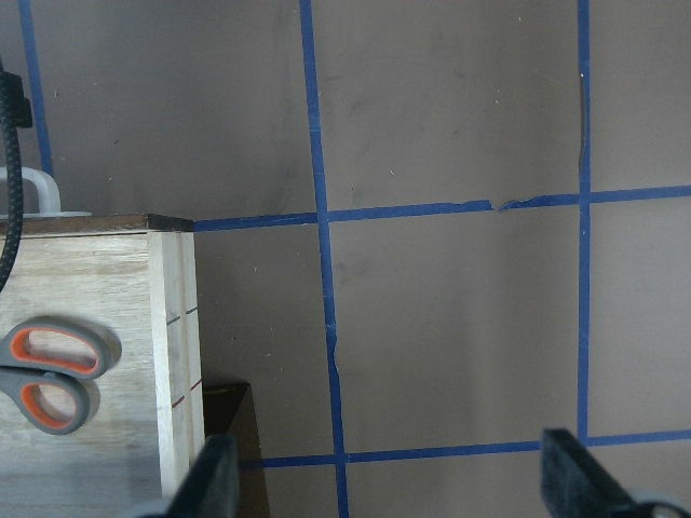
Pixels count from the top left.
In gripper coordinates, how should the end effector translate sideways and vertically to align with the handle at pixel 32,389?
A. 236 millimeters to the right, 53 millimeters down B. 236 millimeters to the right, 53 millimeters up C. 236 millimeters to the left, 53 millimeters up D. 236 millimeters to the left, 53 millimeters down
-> D
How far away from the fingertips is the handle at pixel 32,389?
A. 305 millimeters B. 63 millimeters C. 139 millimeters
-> A
